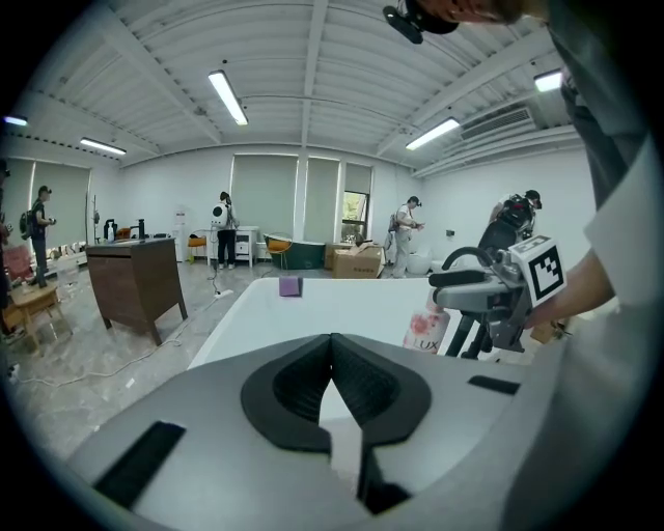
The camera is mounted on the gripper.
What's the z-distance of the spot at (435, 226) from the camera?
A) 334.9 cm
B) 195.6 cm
A

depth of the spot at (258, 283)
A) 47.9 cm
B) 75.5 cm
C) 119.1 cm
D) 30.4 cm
B

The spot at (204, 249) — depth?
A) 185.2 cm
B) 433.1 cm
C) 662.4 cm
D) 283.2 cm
D

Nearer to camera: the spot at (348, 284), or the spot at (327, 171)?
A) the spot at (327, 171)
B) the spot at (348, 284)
B

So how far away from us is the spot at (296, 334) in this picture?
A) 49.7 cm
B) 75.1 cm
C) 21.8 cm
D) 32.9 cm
B

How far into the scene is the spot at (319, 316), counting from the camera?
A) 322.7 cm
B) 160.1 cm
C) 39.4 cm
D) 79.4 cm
D

